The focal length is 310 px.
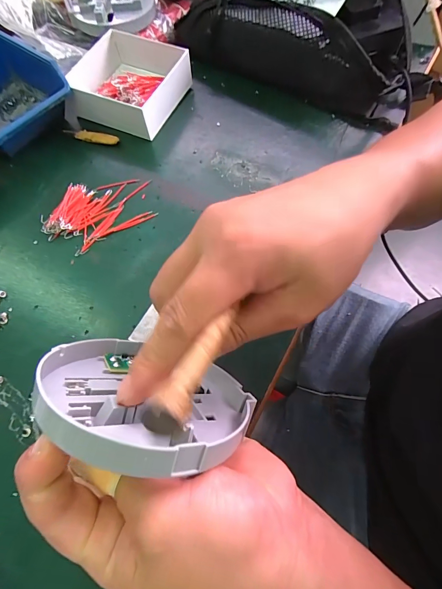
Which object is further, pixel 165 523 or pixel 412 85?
pixel 412 85

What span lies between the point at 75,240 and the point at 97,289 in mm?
60

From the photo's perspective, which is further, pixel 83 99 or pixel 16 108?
pixel 16 108

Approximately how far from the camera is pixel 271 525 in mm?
127

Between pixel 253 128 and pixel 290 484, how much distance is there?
35.4 cm

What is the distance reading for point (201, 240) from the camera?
0.145m

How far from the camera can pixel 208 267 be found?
0.432 ft

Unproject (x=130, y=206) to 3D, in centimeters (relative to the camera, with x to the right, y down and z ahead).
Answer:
(-9.2, -9.0, 32.2)

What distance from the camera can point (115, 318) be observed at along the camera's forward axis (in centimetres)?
27.5

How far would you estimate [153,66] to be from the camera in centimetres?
40.1

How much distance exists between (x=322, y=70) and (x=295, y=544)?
428 millimetres

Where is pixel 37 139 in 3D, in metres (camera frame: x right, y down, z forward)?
(-0.213, -0.180, 0.365)

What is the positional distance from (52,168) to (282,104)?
28.0 cm

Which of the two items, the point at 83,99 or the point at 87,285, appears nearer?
the point at 87,285

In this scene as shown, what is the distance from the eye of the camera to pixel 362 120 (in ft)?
1.193

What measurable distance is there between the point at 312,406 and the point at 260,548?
28.6 cm

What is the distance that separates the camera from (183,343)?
5.23 inches

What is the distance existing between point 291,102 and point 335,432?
1.290 ft

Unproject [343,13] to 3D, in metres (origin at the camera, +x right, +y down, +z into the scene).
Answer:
(0.137, -0.312, 0.350)

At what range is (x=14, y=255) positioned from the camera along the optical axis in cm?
30.3

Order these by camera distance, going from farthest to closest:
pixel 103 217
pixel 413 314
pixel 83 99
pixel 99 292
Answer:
1. pixel 413 314
2. pixel 83 99
3. pixel 103 217
4. pixel 99 292

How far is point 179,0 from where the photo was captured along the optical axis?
423 mm

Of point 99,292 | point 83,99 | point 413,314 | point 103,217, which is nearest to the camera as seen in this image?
point 99,292
